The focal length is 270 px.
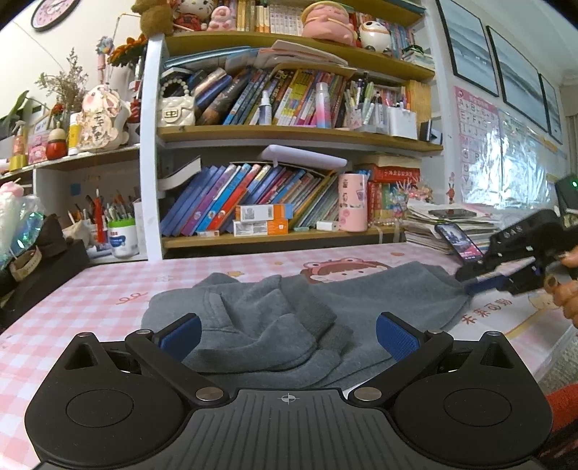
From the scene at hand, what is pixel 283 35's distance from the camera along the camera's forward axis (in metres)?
0.575

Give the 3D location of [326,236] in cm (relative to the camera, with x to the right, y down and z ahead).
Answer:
(10.0, -3.5, 73.5)

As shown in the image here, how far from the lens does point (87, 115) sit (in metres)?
0.480

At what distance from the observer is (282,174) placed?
29.17 inches

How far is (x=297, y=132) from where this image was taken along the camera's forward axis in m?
0.674

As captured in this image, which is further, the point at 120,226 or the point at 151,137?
the point at 120,226

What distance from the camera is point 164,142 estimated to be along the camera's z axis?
66.1cm

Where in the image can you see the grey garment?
[289, 318]

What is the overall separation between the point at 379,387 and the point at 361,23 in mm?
1011

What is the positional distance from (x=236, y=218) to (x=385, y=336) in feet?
2.005

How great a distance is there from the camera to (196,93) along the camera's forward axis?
1.976 ft

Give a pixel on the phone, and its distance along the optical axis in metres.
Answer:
(459, 240), 0.556 metres

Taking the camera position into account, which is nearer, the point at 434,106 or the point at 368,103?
the point at 368,103

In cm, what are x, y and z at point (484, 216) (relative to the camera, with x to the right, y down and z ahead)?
(58.6, -10.0, 65.2)

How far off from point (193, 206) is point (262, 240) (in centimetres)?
21.1

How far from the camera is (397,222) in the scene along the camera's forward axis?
2.598 feet

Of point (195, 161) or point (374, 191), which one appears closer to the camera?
point (195, 161)

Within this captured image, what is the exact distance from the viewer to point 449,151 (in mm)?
783

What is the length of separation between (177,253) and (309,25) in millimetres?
768

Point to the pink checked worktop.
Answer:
[90, 289]
